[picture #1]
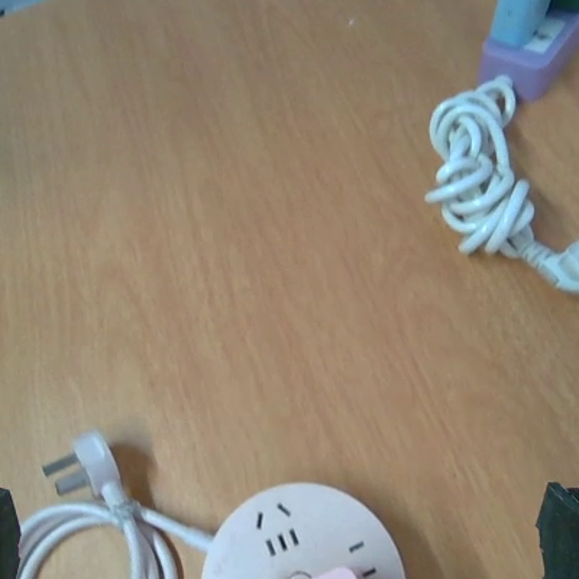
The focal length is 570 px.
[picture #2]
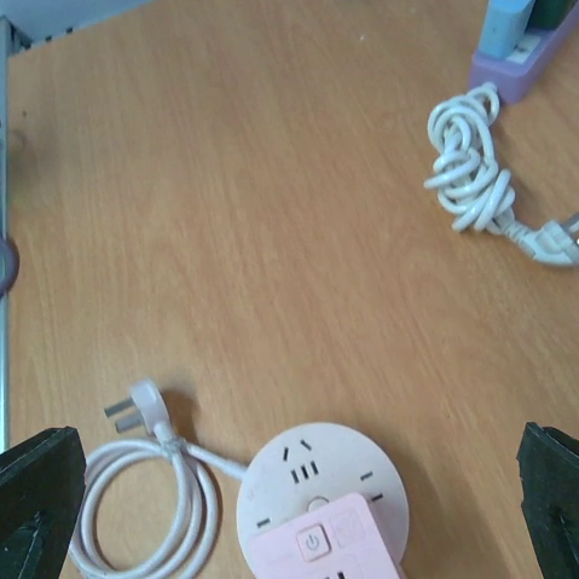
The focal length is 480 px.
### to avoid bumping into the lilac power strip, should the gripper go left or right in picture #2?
Left

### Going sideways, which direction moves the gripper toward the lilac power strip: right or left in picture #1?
Right

